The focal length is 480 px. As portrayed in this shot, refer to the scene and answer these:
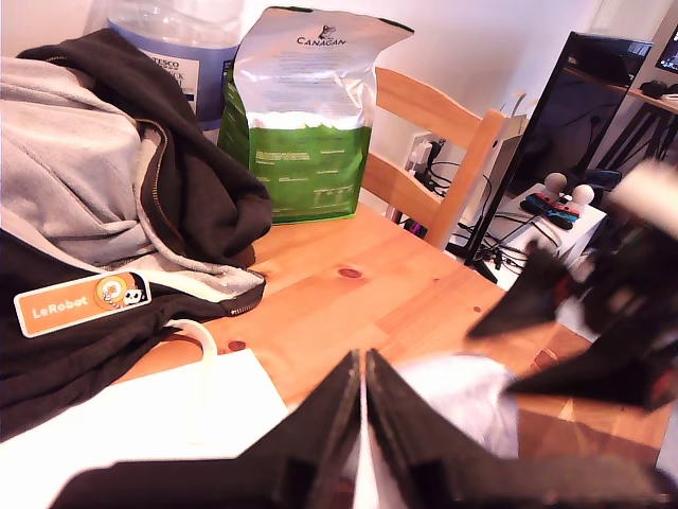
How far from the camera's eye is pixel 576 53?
100.3 centimetres

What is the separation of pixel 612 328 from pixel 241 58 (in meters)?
0.43

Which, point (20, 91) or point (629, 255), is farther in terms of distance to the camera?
point (20, 91)

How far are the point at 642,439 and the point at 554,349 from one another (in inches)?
4.65

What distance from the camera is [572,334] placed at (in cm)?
56.7

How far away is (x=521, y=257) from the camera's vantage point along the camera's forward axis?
146.5 cm

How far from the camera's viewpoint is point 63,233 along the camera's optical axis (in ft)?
1.32

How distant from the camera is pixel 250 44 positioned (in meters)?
0.49

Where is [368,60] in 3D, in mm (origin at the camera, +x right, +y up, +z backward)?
(26, 241, -583)

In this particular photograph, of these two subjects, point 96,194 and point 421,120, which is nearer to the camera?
point 96,194

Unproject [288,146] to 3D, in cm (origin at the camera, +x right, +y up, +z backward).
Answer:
(-6.7, 13.1, -55.6)

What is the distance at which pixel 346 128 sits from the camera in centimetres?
58.8

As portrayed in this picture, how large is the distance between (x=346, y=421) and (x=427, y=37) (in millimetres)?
1278

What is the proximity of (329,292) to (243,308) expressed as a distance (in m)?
0.10

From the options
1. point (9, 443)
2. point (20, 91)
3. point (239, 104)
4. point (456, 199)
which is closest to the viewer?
point (9, 443)

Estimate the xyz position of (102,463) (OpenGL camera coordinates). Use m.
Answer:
(-0.161, -0.134, -0.317)

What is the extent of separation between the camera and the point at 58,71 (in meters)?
0.47

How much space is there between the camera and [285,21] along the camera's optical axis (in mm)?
474

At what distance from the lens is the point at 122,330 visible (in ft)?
1.27

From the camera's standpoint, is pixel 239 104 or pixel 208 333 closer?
pixel 208 333

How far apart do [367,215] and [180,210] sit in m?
0.29

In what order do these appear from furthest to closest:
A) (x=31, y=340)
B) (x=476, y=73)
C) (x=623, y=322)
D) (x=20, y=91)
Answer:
1. (x=476, y=73)
2. (x=20, y=91)
3. (x=31, y=340)
4. (x=623, y=322)

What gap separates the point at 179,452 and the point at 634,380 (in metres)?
0.30
